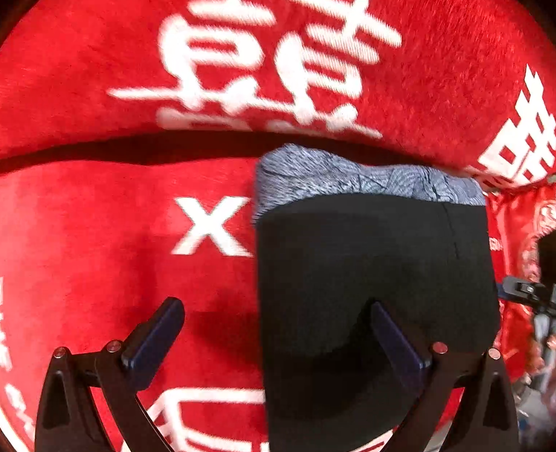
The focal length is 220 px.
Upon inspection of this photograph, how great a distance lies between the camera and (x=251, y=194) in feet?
0.59

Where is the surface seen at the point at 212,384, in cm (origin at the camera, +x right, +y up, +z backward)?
(-5.2, -12.7, -14.1)

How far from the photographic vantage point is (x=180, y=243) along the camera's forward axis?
167 mm

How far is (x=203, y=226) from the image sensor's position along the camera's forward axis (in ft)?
0.56

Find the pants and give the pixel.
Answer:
(376,277)

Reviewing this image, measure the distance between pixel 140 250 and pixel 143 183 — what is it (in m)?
0.06

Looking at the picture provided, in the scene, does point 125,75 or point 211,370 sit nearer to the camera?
point 125,75

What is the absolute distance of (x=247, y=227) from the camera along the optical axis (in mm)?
174

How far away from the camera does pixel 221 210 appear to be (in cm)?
17.5

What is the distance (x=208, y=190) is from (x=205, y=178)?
0.01 m

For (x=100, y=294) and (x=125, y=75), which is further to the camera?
(x=100, y=294)

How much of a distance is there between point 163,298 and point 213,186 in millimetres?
102

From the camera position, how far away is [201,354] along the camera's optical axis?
0.15 metres

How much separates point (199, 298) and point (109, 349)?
101 mm

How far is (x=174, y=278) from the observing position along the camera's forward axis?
0.526 ft

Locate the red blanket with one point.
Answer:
(93, 223)

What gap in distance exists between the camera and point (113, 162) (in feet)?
0.52

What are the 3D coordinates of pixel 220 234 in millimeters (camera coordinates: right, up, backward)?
(-45, -6, -170)
